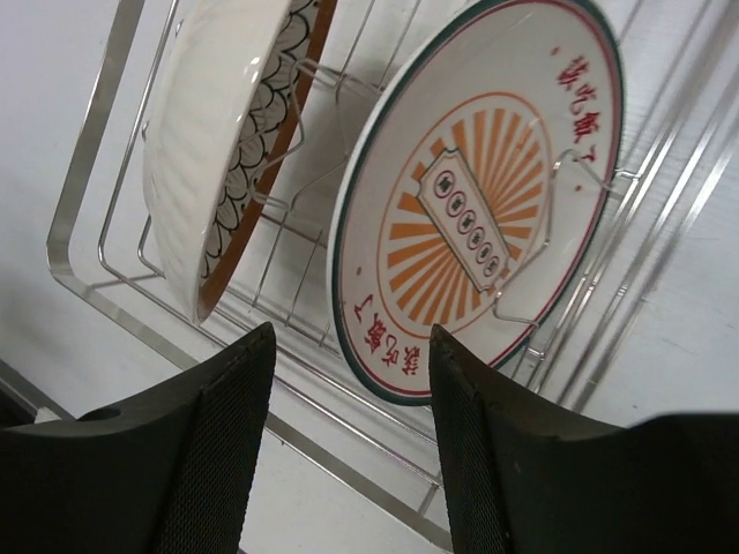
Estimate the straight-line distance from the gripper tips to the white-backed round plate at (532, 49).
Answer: Measured from the fingertips, the white-backed round plate at (532, 49) is 12.5 centimeters away.
